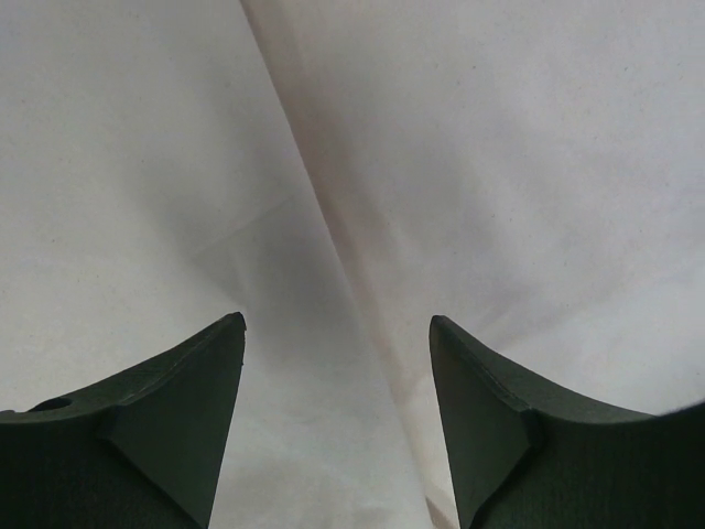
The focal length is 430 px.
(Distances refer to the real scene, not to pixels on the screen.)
The distance from the spot at pixel (631, 431) to the spot at pixel (480, 77) is 13 cm.
From the look of it, the spot at pixel (584, 195) is 17 cm from the camera.
The range from the camera to the spot at pixel (257, 34) is 14 cm.
The Euclidean distance from the spot at pixel (169, 168) to the spot at pixel (257, 34) measures 6 cm.
